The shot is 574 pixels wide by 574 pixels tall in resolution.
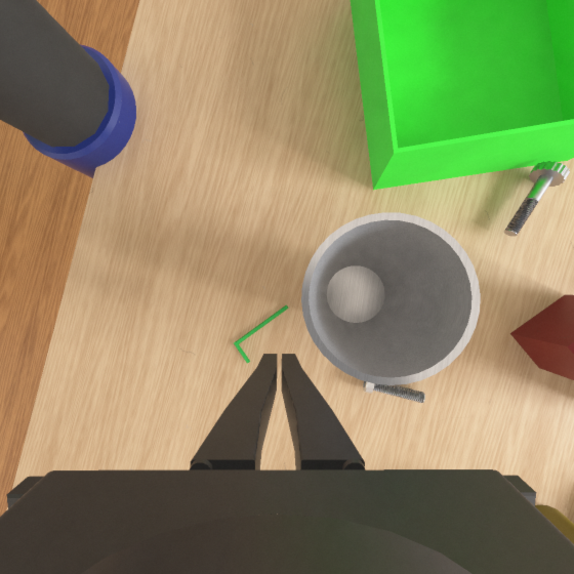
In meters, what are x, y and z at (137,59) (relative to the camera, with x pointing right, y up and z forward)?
(-0.122, 0.186, 0.226)

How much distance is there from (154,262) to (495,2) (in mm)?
313

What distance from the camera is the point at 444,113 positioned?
19.6cm

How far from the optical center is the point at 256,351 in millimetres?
213

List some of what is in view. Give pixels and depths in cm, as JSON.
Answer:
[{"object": "cup", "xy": [391, 298], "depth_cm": 18.7}, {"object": "bin", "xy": [464, 86], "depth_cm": 19.5}, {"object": "hex key", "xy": [256, 329], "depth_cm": 21.0}, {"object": "bolt", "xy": [396, 392], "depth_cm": 19.2}]

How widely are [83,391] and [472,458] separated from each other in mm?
304

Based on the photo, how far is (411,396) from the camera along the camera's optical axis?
0.191 metres

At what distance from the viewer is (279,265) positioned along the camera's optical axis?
212 mm

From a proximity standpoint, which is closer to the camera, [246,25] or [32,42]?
[32,42]

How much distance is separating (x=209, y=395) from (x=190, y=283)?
0.294 ft

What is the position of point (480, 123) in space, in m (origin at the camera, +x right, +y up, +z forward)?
(0.136, 0.115, 0.194)

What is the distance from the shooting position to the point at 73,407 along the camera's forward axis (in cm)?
23.0

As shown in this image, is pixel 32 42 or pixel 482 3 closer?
pixel 32 42

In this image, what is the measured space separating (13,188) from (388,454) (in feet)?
5.710

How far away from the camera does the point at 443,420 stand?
7.78 inches

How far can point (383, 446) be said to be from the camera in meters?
0.202

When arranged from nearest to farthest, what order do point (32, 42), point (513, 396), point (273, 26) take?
point (32, 42)
point (513, 396)
point (273, 26)

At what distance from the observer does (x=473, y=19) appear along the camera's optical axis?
195mm
